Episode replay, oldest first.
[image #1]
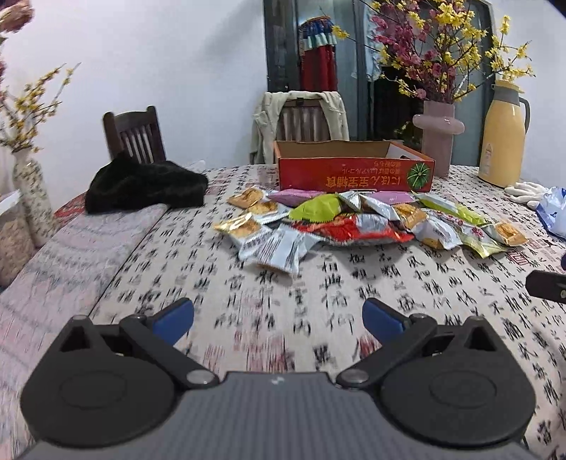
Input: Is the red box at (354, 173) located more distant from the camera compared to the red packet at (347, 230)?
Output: Yes
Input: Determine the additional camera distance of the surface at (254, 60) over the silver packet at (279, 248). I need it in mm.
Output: 1357mm
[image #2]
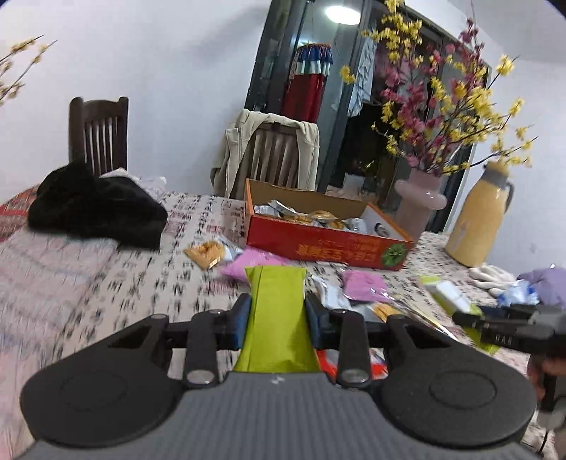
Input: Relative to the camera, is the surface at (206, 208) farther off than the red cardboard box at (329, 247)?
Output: Yes
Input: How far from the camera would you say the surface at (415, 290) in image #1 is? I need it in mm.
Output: 240mm
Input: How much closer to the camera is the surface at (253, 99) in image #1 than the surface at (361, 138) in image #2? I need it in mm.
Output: 1719mm
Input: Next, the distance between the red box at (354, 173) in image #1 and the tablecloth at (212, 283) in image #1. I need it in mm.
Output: 334mm
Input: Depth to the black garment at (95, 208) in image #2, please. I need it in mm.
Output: 353mm
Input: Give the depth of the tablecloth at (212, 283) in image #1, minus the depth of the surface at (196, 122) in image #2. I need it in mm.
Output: -1393mm
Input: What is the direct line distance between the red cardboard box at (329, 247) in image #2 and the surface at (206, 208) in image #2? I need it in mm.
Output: 282mm
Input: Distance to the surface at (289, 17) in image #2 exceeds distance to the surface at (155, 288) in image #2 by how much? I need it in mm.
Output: 1172mm
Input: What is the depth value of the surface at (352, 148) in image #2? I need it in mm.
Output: 3558mm
